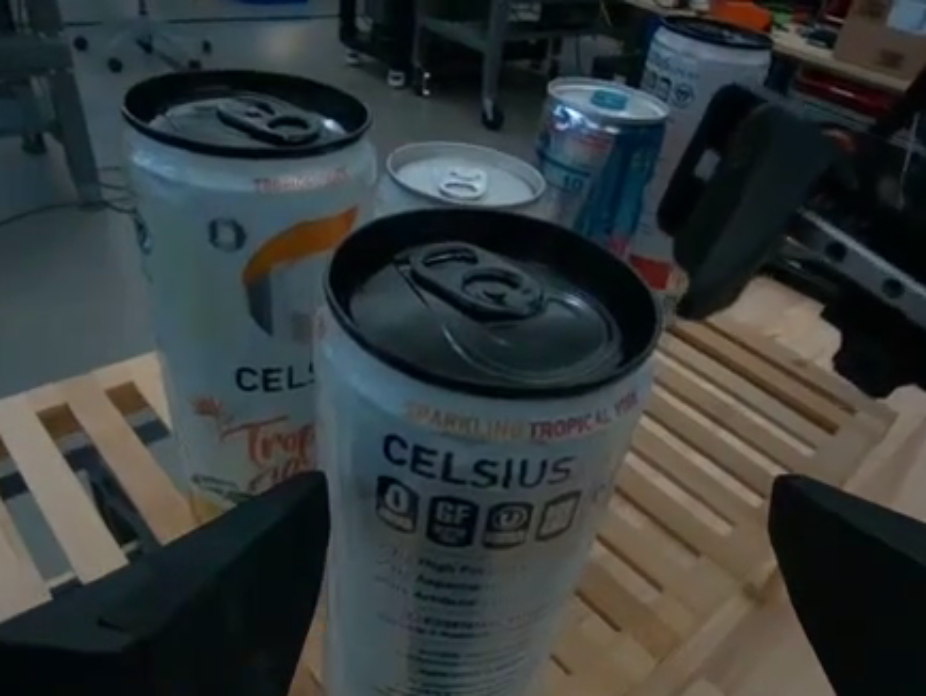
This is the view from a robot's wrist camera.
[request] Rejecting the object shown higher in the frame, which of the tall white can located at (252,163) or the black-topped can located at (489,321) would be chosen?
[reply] The black-topped can
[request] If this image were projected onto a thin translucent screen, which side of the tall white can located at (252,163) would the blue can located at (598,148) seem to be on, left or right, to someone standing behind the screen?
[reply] Left
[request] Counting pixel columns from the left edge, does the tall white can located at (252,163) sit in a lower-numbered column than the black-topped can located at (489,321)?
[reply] Yes
